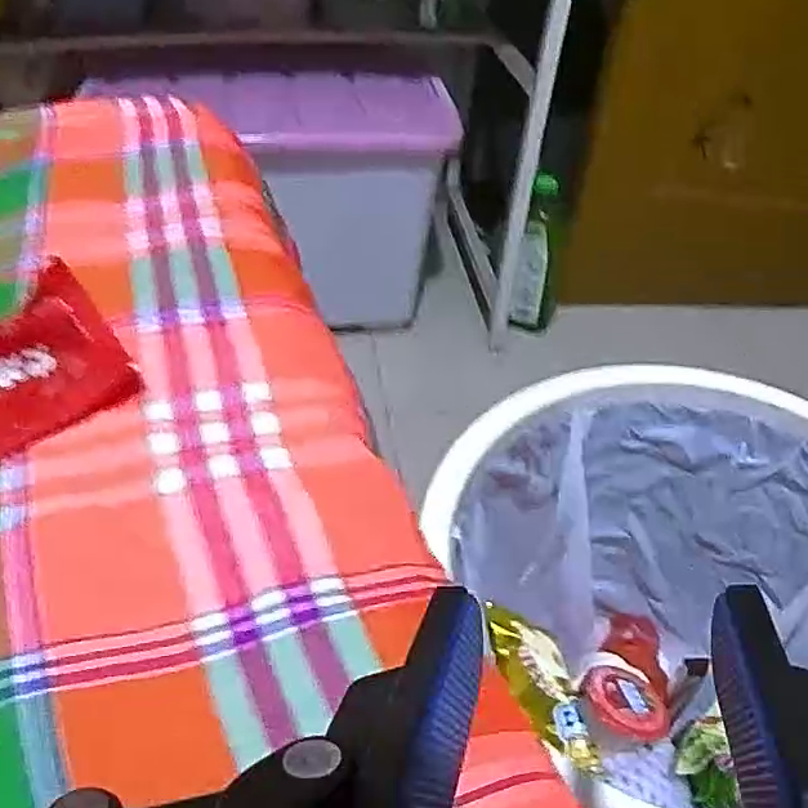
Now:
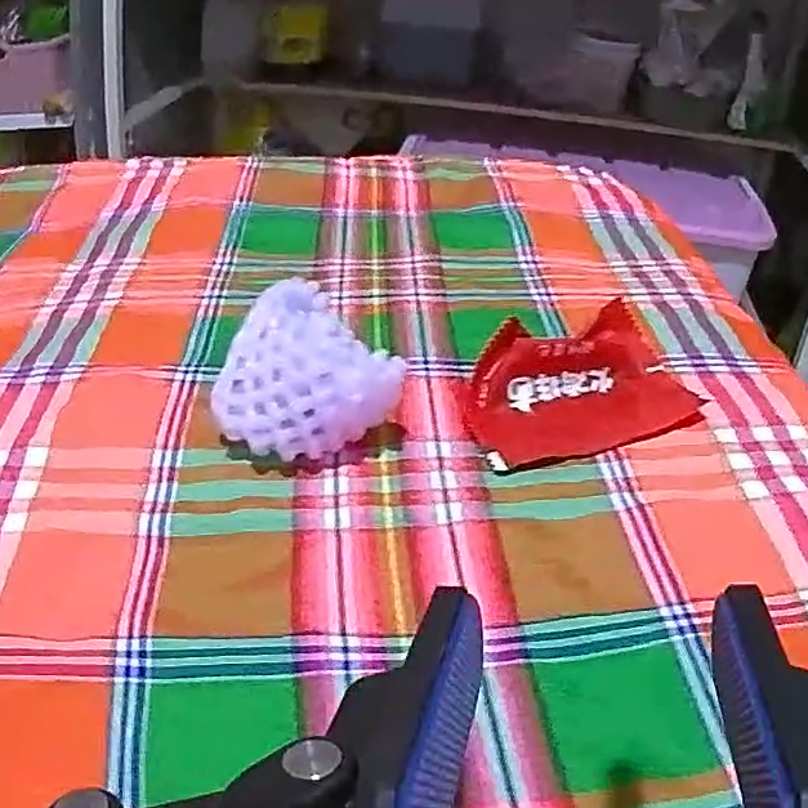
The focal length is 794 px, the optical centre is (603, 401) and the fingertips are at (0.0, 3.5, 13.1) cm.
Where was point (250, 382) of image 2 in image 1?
out of view
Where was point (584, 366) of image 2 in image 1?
[14, 349]
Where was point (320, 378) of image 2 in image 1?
out of view
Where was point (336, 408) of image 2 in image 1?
out of view
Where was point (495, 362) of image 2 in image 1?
out of view
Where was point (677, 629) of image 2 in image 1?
[27, 684]
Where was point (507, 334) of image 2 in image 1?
out of view
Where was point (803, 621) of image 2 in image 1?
[190, 661]
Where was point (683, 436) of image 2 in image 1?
[110, 419]
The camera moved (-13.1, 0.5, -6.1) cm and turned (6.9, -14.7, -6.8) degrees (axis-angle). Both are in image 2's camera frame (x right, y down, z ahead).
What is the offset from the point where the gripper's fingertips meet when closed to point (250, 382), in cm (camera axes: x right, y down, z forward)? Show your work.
In image 1: out of view, so can't triangulate
Depth ≈ 23.9 cm
Right of the camera ≈ -11.4 cm
Down from the camera ≈ -0.6 cm
Offset = (right, down, depth) − fingertips = (-11.4, -0.6, 23.9) − (0.0, 3.5, 13.1) = (-11.4, -4.1, 10.8) cm
Between the fingers? no
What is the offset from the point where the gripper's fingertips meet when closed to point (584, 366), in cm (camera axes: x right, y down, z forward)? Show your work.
In image 1: (14, 349)
Lens distortion: too large to triangulate
Depth ≈ 32.4 cm
Right of the camera = (x − centre x) × depth ÷ focal length = (584 − 603) × 32.4 ÷ 794 = -0.8 cm
Down from the camera = (y − centre y) × depth ÷ focal length = (366 − 401) × 32.4 ÷ 794 = -1.4 cm
Offset = (right, down, depth) − fingertips = (-0.8, -1.4, 32.4) − (0.0, 3.5, 13.1) = (-0.8, -4.9, 19.3) cm
Between the fingers? no
